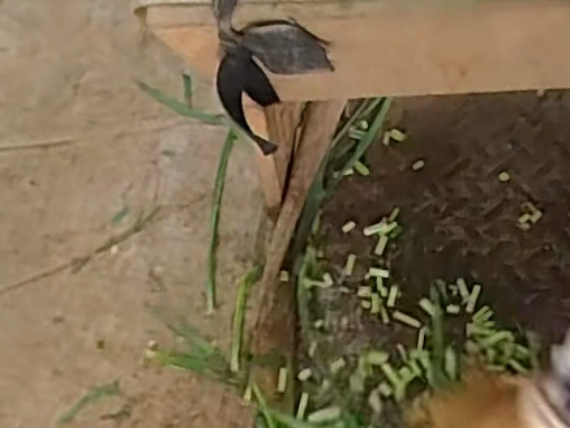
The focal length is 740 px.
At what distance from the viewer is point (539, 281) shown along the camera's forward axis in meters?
0.58

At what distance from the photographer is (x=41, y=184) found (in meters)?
0.76

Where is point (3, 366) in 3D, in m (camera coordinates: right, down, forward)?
(-0.210, 0.117, 0.686)

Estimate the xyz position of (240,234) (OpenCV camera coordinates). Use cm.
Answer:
(-3.2, 1.6, 67.8)

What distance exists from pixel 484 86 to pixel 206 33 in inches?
6.99

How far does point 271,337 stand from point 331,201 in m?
0.13

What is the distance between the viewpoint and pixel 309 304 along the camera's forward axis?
631 mm

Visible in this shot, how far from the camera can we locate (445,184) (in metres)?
0.65

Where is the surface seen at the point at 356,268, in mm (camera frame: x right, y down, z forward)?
(63, 45, 635)

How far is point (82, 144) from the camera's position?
76.2 cm

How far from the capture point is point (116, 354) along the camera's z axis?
2.175ft

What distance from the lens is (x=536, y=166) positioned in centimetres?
62.7

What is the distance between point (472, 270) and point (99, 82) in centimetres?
41.6

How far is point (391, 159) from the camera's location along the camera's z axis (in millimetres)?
670

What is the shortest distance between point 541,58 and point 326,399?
310 mm

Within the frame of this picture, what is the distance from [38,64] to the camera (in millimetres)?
818
